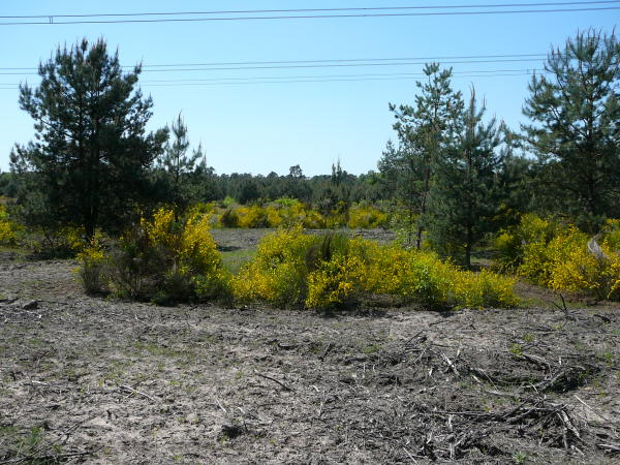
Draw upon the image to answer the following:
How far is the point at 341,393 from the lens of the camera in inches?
203

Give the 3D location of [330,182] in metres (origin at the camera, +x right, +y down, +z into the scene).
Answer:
(1.67, -4.16, 46.12)

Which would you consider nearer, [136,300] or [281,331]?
[281,331]

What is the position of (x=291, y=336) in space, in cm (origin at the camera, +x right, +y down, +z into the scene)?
(-23, 131, 704)

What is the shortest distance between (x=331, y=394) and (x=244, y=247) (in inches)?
555

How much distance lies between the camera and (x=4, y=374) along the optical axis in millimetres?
5207

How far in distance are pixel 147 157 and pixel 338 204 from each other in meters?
17.9

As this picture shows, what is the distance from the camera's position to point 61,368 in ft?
18.0

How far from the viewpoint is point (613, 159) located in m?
14.1

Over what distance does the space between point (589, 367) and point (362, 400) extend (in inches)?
99.9

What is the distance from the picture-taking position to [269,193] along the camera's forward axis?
186 feet

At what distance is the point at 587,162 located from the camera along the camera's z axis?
47.5 feet

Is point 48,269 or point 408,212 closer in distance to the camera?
point 48,269

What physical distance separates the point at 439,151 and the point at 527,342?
7495mm

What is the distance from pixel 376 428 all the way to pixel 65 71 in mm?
15731

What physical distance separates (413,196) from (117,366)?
11.8 meters

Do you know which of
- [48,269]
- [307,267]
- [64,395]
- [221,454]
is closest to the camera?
[221,454]

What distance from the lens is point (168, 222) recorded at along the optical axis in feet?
32.0

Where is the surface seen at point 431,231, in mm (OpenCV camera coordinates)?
(2968, -13, 13586)

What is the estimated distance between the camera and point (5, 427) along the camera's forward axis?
4121 mm

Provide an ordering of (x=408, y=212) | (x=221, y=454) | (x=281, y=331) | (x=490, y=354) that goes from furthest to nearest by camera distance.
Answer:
(x=408, y=212) > (x=281, y=331) > (x=490, y=354) > (x=221, y=454)

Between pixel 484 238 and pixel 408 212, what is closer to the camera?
pixel 484 238

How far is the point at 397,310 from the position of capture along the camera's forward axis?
8.79 m
